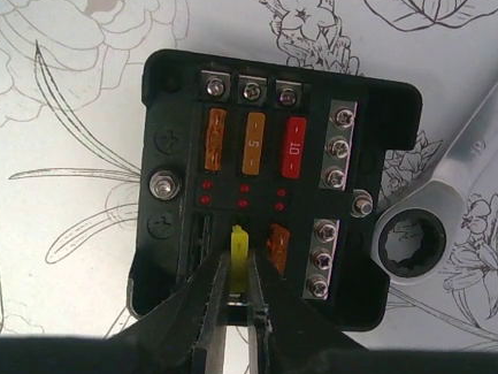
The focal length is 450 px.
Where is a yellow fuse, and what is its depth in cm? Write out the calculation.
Location: (257, 119)
Endpoints: (250, 174), (257, 111)
Size in the image = sqrt((257 - 250)^2 + (174 - 111)^2) = 63 px
Real size: about 2.0 cm
Depth = focal length * real size / size in the image = 450 * 2.0 / 63 = 14.3 cm
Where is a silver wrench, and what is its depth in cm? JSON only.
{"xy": [436, 201], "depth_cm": 17.4}
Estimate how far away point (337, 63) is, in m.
0.17
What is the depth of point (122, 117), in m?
0.17
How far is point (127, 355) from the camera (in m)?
0.03
